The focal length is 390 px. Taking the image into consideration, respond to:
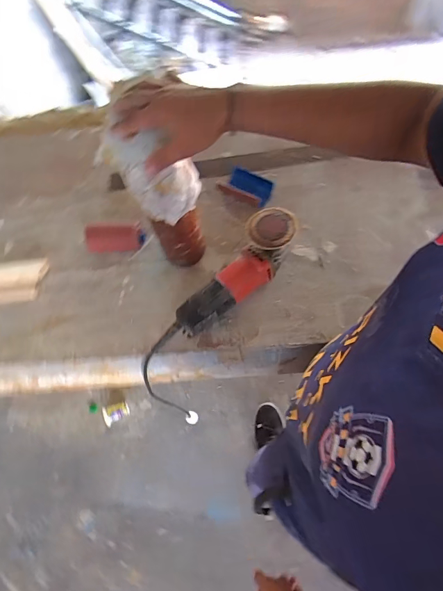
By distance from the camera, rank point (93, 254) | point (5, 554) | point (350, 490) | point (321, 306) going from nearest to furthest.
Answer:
point (350, 490) → point (321, 306) → point (93, 254) → point (5, 554)

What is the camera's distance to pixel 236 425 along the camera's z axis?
1.39 m

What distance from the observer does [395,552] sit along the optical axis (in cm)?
20.9

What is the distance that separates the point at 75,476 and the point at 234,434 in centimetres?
57.1

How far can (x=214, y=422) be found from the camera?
138.9 cm

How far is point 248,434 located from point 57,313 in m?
0.88

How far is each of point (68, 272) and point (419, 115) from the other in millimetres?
658

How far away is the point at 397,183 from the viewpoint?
0.79 m

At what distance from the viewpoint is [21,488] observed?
1.36 metres

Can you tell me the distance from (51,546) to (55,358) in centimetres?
90.6

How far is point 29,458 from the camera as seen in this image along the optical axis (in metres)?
1.41

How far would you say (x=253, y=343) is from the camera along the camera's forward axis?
2.257 feet

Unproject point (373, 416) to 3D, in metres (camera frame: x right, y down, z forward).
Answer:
(0.097, 0.077, 0.251)

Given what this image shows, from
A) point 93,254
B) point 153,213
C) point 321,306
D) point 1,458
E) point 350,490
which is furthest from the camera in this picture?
point 1,458

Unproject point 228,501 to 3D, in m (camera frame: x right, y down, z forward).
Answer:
(0.022, 0.685, 1.313)

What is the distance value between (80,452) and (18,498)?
23.4 centimetres

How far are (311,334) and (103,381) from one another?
449 mm

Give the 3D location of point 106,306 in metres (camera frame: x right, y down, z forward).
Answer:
(-0.220, 0.021, 0.755)

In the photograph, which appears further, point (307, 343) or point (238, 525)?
point (238, 525)

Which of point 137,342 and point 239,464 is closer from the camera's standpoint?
point 137,342

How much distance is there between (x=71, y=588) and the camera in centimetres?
120.3

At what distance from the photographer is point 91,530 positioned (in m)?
1.28

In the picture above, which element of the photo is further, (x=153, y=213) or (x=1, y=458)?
(x=1, y=458)
